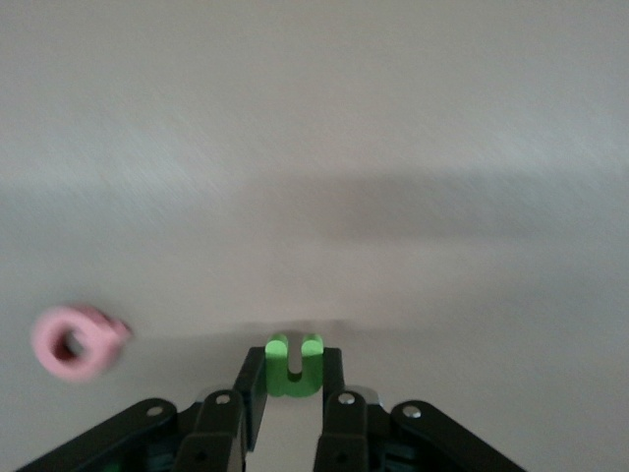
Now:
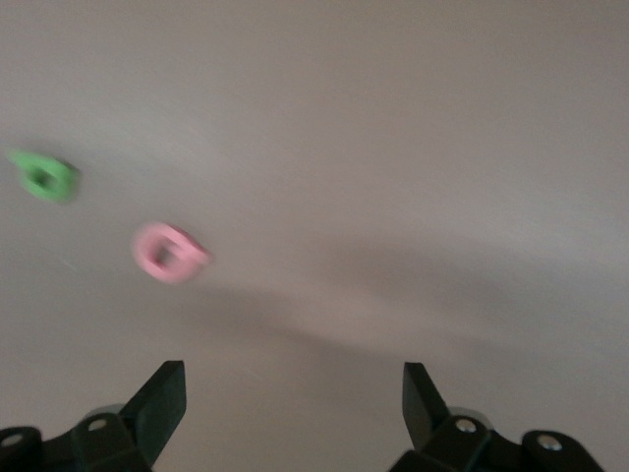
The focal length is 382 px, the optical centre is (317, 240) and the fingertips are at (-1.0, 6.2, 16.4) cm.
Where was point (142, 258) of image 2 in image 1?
[41, 359]
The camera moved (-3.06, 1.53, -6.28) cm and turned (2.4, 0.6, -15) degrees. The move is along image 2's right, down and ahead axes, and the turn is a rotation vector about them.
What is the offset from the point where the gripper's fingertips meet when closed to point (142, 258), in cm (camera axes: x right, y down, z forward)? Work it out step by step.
Match in image 1: (41, 359)
Lens distortion: small
Without the rotation = (41, 359) rotated by (-2.4, -0.6, 15) degrees = (8, 300)
Disparity in x = 8 - 142 = -134 px
Pixels from centre = 8 - 317 = -309 px
Depth = (focal length · move right - pixels from centre · move ahead) / disparity = (382 · (-3.06) - (-309) · (-6.28)) / (-134) = (-1168.92 - 1940.52) / (-134) = -3109.44 / (-134) = 23.2 cm
Right of the camera = (x - centre x) · depth / focal length = (142 - 317) · 23.2 / 382 = -10.6 cm
Down from the camera = (y - centre y) · depth / focal length = (258 - 240) · 23.2 / 382 = 1.1 cm
Offset = (right, down, depth) - fingertips = (-10.6, 1.1, 23.2) - (-1.0, 6.2, 16.4) = (-9.6, -5.1, 6.8) cm
Between the fingers? no
